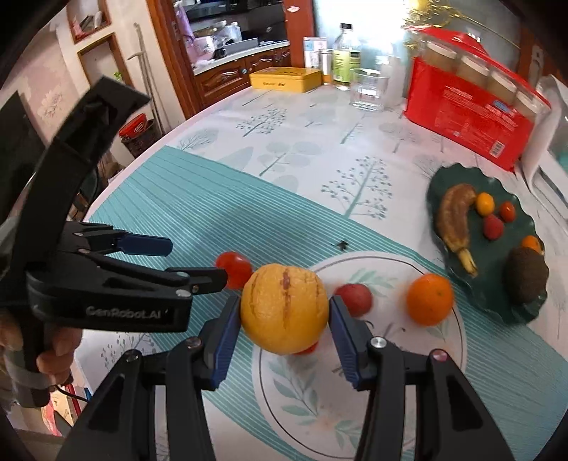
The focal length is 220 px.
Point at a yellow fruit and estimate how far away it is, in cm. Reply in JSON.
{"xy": [284, 309], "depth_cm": 9.7}
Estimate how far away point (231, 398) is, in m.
0.145
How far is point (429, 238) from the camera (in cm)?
20.4
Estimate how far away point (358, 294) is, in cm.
15.5
